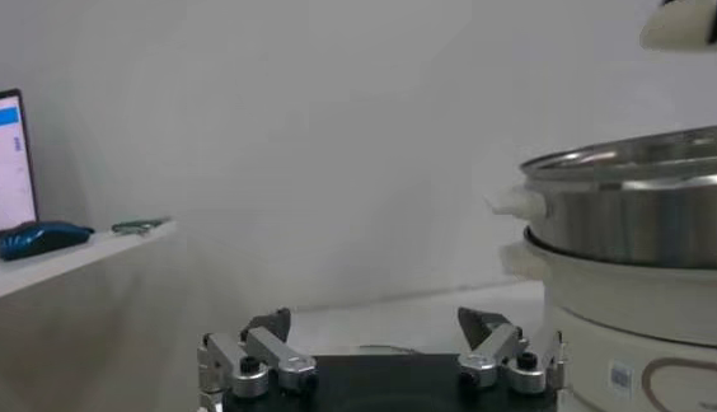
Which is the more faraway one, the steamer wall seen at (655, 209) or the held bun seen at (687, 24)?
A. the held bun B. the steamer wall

A

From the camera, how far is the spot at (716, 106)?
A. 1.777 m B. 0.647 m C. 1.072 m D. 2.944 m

B

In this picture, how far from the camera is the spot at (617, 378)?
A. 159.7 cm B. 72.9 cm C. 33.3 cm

C

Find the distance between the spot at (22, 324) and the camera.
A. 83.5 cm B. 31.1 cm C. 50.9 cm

A

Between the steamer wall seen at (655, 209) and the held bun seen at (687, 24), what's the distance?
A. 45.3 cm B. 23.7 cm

B

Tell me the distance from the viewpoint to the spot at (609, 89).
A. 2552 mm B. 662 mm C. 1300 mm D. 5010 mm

B

